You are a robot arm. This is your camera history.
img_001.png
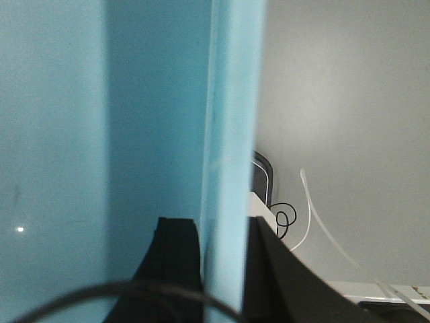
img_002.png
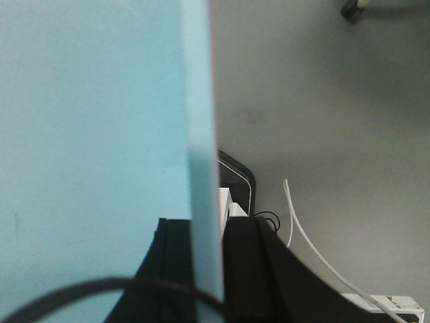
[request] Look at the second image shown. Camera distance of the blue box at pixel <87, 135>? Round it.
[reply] Roughly 7 inches.
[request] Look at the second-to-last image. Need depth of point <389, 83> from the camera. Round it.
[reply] Roughly 39 inches.
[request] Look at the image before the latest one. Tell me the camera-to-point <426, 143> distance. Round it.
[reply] Close to 40 inches.
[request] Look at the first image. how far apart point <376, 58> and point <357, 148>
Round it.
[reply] I'd say 10 inches.
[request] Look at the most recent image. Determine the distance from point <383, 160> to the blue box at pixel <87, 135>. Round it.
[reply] It's about 38 inches.
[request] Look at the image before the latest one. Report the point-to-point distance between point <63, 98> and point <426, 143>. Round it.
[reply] Looks like 44 inches.
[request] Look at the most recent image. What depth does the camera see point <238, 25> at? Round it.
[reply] That's 41 inches.
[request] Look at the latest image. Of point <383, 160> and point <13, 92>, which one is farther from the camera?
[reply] The farther one is point <383, 160>.
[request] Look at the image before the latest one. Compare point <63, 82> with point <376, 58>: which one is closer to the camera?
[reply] Point <63, 82>, I think.
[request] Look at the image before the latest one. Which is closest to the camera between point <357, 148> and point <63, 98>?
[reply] That's point <63, 98>.
